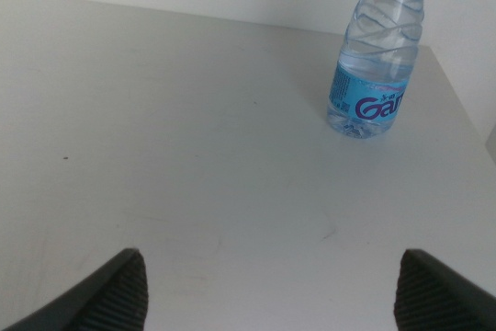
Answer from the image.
The lateral and vertical move bringing the gripper in line with the bottle seen at <384, 30> is 0.101 meters right and 0.055 meters up.
